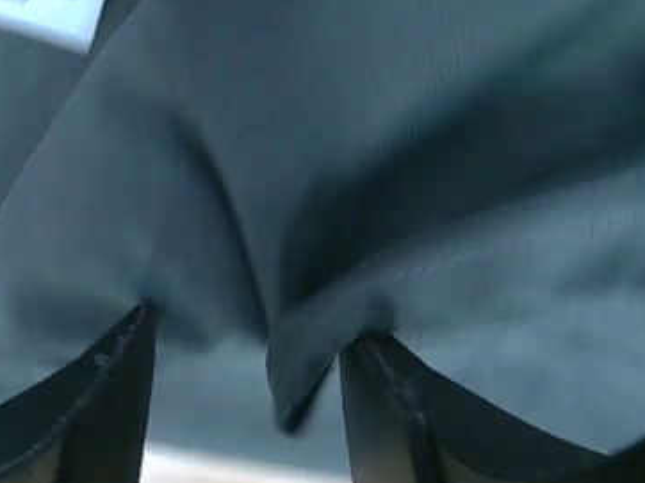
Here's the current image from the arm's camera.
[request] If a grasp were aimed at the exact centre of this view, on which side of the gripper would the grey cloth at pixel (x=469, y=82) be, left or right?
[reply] right
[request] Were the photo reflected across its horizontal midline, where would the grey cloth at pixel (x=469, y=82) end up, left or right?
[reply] right
